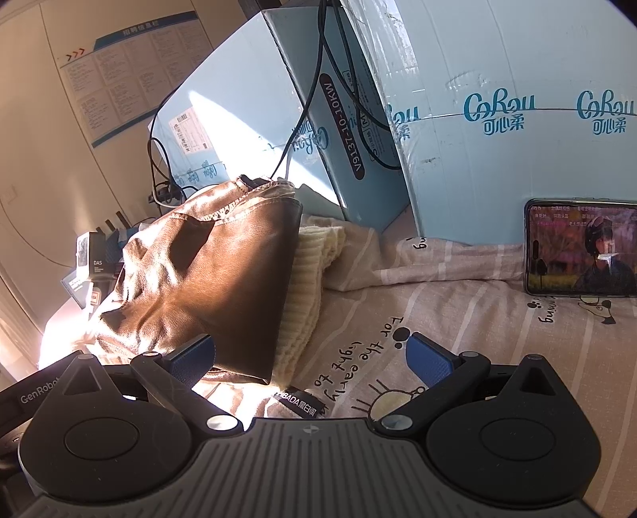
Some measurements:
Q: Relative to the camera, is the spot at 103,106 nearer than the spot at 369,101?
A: no
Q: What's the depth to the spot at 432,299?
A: 21.3 cm, roughly.
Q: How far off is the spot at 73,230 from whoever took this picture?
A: About 141.6 cm.
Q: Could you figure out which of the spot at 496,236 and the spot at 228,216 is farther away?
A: The spot at 228,216 is further away.
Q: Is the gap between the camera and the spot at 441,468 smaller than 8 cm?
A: yes
